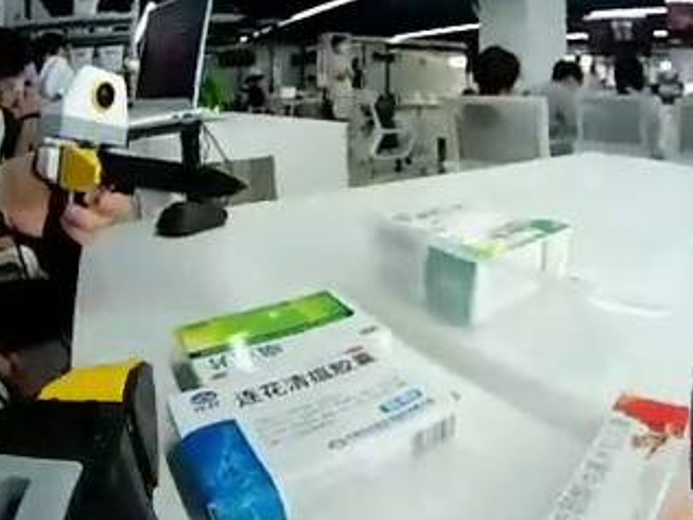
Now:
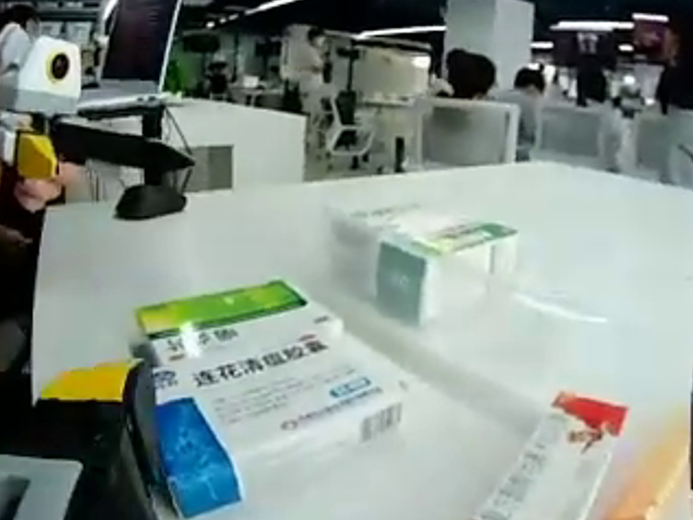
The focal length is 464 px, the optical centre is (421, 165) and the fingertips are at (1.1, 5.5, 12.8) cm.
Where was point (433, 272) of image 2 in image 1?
[483, 273]
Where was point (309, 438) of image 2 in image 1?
[357, 457]
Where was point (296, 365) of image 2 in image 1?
[343, 380]
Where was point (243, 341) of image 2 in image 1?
[288, 357]
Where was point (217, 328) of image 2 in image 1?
[261, 344]
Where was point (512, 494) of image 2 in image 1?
[574, 507]
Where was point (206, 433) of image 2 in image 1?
[249, 456]
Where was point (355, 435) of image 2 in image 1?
[406, 452]
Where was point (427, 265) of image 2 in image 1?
[476, 267]
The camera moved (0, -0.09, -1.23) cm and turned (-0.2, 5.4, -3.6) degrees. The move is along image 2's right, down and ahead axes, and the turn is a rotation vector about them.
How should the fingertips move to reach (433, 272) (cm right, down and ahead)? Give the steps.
Match in image 1: (483, 273)
Lens distortion: small
Without the rotation = (483, 273) rotated by (0.2, -5.4, 3.6) degrees = (432, 273)
Shift in x = 432 - 433 = -1 px, too small to triangulate
Depth by eye ≈ 33.6 cm
Right of the camera = (x - centre x) × depth / focal length = (433 - 421) × 33.6 / 464 = 0.9 cm
Down from the camera = (y - centre y) × depth / focal length = (272 - 165) × 33.6 / 464 = 7.7 cm
Offset = (right, down, depth) - fingertips = (0.9, 7.7, 33.6) - (1.1, 5.5, 12.8) = (-0.2, 2.2, 20.8) cm
Between the fingers? no
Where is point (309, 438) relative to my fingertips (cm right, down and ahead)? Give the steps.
Match in image 1: (357, 457)
Lens distortion: too large to triangulate
Depth by eye ≈ 17.6 cm
Right of the camera ≈ -5.0 cm
Down from the camera ≈ 12.1 cm
Offset = (right, down, depth) - fingertips = (-5.0, 12.1, 17.6) - (1.1, 5.5, 12.8) = (-6.1, 6.6, 4.8) cm
Between the fingers? no
